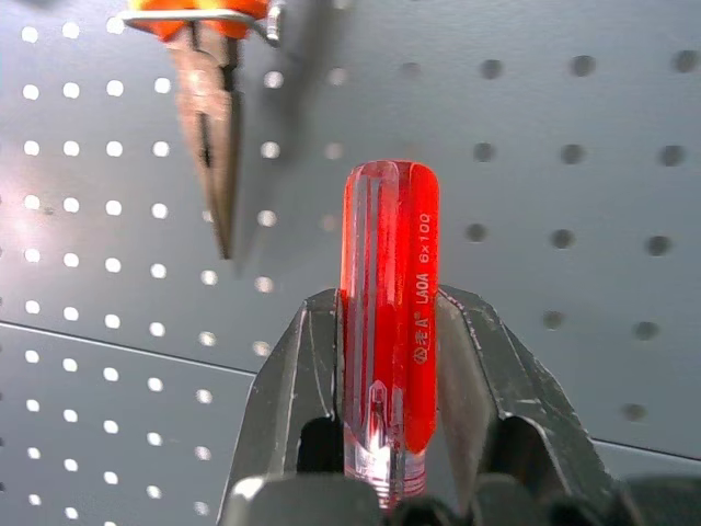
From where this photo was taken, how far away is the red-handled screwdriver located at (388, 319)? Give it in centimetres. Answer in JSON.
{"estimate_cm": 9.5}
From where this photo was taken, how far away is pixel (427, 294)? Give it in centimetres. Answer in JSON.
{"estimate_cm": 9.7}
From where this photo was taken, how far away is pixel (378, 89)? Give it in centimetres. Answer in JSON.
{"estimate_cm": 14.7}
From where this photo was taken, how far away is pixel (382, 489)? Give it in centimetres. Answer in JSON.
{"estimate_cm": 9.6}
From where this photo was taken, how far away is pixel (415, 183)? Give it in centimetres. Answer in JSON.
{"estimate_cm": 9.7}
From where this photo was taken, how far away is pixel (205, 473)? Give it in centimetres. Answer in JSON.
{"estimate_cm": 17.5}
